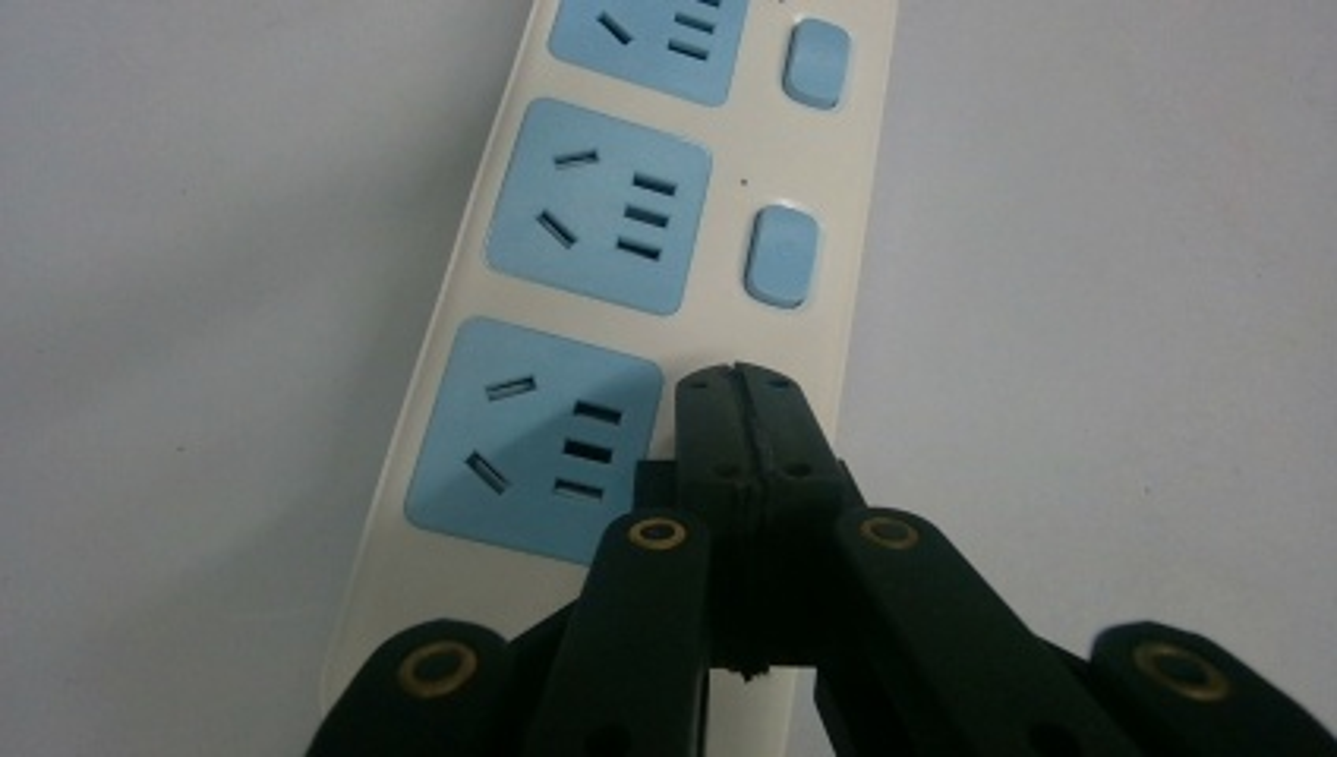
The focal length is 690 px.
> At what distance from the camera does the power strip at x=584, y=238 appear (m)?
0.119 m, roughly.
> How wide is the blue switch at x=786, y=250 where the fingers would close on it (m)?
Somewhere near 0.013 m.
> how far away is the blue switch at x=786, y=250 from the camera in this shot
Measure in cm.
I'd estimate 12.3 cm.
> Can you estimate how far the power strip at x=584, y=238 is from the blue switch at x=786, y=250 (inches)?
Around 1.4 in, point to point.
